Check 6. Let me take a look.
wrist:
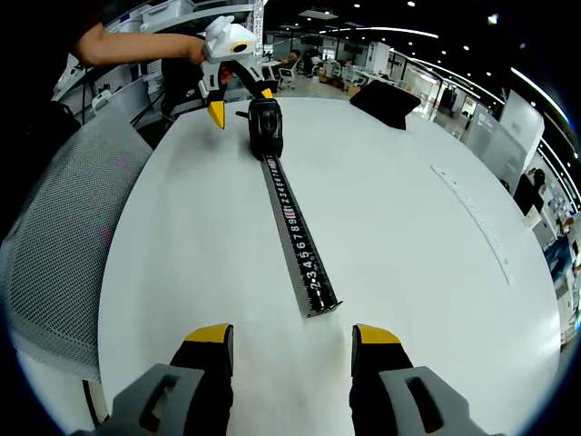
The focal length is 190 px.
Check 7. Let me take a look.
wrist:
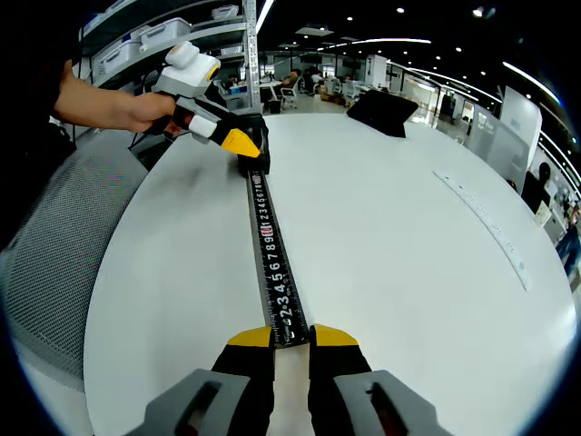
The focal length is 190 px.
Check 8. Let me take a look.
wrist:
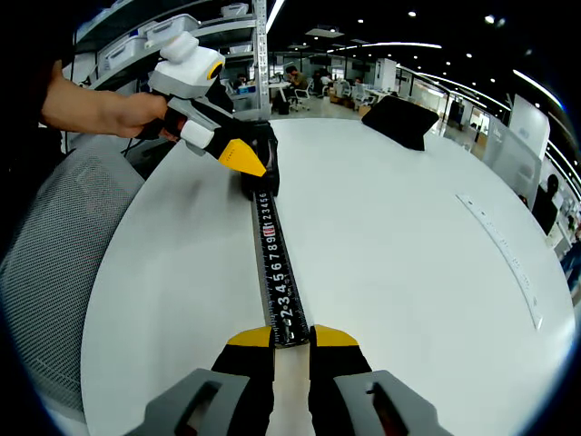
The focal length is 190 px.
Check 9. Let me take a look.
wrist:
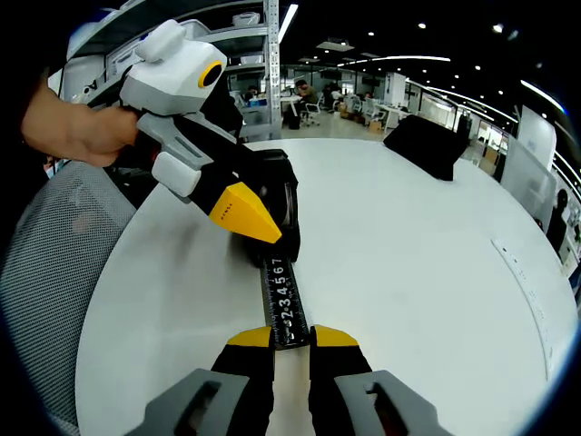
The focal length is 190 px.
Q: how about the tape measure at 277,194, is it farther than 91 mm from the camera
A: Yes.
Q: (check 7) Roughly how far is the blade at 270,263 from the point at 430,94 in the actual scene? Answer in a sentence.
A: I'd say 6223 mm.
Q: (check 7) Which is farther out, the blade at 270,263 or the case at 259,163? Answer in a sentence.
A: It's the case.
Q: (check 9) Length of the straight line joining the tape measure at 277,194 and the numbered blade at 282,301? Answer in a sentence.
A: My estimate is 85 mm.
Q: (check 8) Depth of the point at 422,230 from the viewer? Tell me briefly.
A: 203 mm from the camera.
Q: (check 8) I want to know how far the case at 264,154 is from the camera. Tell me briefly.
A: Around 224 mm.
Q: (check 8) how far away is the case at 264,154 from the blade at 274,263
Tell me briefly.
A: Roughly 142 mm in a straight line.
